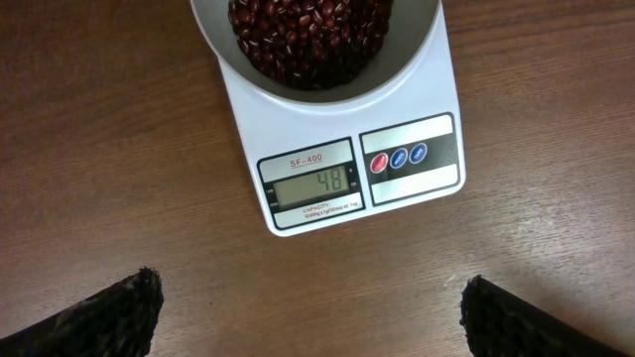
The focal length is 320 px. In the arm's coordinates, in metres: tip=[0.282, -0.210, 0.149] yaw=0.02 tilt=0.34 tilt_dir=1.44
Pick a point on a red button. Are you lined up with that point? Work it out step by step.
Red button: at (380, 162)
Going straight down, the gripper lands at: (306, 202)
Gap right in the image ≈ 0.053 m
Gap up in the image ≈ 0.030 m
Image right, in the arm's axes = (cos(yaw), sin(yaw)) = (cos(0.02), sin(0.02)) = (1.000, 0.020)
Image up, in the arm's axes = (-sin(yaw), cos(yaw)) = (-0.020, 1.000)
Move = gap right × image right + gap up × image up = 0.053 × (1.000, 0.020) + 0.030 × (-0.020, 1.000) = (0.052, 0.031) m
New position = tip + move = (0.282, -0.210) + (0.052, 0.031) = (0.334, -0.179) m
Length of the move = √(0.052² + 0.031²) = 0.061 m
Lined up (within 0.02 m)? 0.061 ≥ 0.02, so no
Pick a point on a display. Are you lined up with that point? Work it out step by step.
Display: at (322, 183)
Going straight down, the gripper lands at: (306, 202)
Gap right in the image ≈ 0.011 m
Gap up in the image ≈ 0.014 m
Image right, in the arm's axes = (cos(yaw), sin(yaw)) = (cos(0.02), sin(0.02)) = (1.000, 0.020)
Image up, in the arm's axes = (-sin(yaw), cos(yaw)) = (-0.020, 1.000)
Move = gap right × image right + gap up × image up = 0.011 × (1.000, 0.020) + 0.014 × (-0.020, 1.000) = (0.011, 0.014) m
New position = tip + move = (0.282, -0.210) + (0.011, 0.014) = (0.293, -0.196) m
Length of the move = √(0.011² + 0.014²) = 0.018 m
Lined up (within 0.02 m)? 0.018 < 0.02, so yes
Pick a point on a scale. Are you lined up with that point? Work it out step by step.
Scale: at (355, 158)
Going straight down, the gripper lands at: (306, 202)
Gap right in the image ≈ 0.035 m
Gap up in the image ≈ 0.032 m
Image right, in the arm's axes = (cos(yaw), sin(yaw)) = (cos(0.02), sin(0.02)) = (1.000, 0.020)
Image up, in the arm's axes = (-sin(yaw), cos(yaw)) = (-0.020, 1.000)
Move = gap right × image right + gap up × image up = 0.035 × (1.000, 0.020) + 0.032 × (-0.020, 1.000) = (0.034, 0.033) m
New position = tip + move = (0.282, -0.210) + (0.034, 0.033) = (0.316, -0.177) m
Length of the move = √(0.034² + 0.033²) = 0.047 m
Lined up (within 0.02 m)? 0.047 ≥ 0.02, so no
